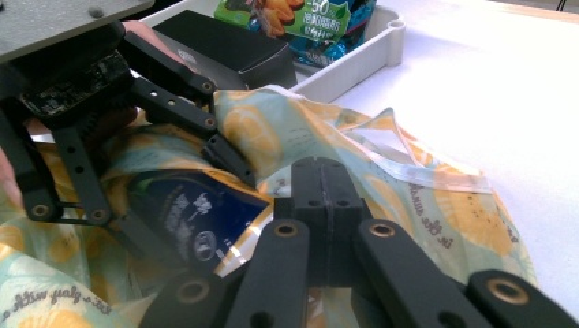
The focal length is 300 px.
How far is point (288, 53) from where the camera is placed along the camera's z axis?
23.4cm

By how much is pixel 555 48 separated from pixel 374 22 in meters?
0.15

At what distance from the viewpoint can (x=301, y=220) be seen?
0.261 feet

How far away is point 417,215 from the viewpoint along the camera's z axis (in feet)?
0.40

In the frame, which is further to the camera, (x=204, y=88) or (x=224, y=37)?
(x=224, y=37)

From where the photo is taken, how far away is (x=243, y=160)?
0.17 metres

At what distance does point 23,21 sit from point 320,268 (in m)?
0.13

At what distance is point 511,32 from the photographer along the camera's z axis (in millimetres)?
283

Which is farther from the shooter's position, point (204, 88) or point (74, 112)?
point (204, 88)

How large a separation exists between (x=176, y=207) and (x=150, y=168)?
0.03 m

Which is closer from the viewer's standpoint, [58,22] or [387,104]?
[58,22]

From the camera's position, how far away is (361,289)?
72 millimetres

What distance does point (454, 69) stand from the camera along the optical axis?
26.3 cm

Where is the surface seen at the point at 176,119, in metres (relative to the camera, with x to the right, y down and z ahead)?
(-0.064, -0.025, 0.169)

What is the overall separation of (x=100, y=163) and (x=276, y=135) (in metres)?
0.10

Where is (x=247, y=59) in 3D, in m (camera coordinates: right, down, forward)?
(-0.031, -0.079, 0.226)

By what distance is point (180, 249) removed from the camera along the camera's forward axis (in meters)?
0.13

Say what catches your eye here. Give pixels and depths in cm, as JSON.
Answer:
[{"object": "dark blue label", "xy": [190, 211], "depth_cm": 14.6}]
